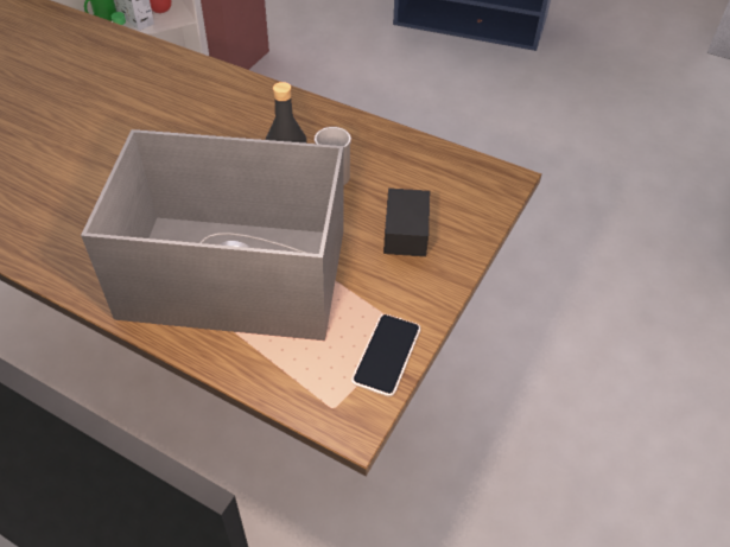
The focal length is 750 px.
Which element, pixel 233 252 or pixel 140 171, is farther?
pixel 140 171

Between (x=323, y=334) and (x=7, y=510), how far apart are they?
658 millimetres

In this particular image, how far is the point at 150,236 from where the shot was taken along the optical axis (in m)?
1.441

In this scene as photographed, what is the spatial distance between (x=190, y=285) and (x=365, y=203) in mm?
447

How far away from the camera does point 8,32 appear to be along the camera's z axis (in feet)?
6.221

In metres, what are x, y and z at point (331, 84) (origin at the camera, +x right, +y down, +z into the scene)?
(-0.126, -0.712, 2.807)

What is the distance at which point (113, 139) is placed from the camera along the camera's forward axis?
5.352ft

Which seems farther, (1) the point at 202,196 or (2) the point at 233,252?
(1) the point at 202,196

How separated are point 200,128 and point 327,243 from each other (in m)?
0.642

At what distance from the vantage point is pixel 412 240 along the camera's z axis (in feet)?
4.569

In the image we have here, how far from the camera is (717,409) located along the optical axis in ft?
6.369

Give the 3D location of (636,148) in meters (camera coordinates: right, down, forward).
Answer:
(0.935, -0.429, 2.599)

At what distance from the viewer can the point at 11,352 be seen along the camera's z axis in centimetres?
199.9

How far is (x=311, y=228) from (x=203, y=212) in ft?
0.702

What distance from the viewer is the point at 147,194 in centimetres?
140.9

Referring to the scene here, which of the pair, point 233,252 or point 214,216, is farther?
point 214,216

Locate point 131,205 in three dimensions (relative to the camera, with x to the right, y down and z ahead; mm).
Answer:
(-421, -122, 1329)

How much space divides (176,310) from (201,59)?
0.819 metres

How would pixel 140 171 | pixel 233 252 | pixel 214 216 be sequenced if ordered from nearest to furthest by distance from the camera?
pixel 233 252 < pixel 140 171 < pixel 214 216

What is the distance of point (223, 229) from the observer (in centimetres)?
145.7

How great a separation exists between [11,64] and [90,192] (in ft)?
1.783

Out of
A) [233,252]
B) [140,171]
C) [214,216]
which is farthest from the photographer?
[214,216]

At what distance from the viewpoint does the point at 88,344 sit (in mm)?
2023
